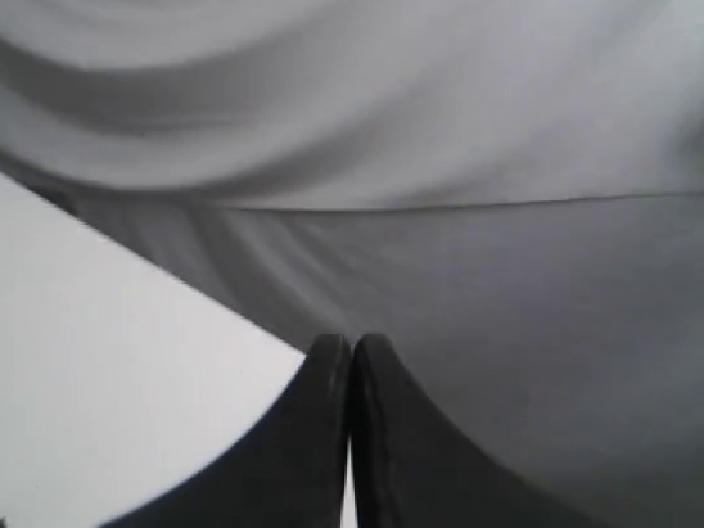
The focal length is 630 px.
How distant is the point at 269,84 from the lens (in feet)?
3.918

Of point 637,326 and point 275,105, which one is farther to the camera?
point 275,105

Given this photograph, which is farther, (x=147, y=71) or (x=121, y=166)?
(x=121, y=166)

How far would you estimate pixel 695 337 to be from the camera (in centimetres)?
104.4

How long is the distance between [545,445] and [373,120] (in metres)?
0.715

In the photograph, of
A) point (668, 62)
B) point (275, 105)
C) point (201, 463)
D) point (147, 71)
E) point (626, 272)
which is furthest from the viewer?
point (147, 71)

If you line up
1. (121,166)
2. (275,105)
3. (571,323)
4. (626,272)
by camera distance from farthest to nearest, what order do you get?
(121,166) → (275,105) → (571,323) → (626,272)

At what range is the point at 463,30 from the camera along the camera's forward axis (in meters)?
0.988

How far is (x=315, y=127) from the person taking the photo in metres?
1.195

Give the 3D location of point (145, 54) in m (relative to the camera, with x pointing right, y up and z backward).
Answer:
(-0.425, 0.432, -1.289)

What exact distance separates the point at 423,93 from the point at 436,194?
0.606 ft

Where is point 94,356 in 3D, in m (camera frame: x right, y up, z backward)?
(-0.279, -0.100, -0.691)

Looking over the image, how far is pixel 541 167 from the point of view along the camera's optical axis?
3.394 ft

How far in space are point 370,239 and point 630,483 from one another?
66.4 centimetres

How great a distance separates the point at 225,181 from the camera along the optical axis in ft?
4.412

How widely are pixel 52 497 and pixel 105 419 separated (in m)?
0.091

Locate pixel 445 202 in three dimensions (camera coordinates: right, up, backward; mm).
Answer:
(169, 112, -1144)

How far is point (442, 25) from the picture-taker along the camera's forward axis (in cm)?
99.9

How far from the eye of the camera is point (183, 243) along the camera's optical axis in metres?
1.535

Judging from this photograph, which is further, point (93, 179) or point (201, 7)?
point (93, 179)

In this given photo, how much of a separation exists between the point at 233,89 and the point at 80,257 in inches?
21.30

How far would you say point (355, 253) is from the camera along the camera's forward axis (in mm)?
1297

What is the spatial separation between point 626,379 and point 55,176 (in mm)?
1376
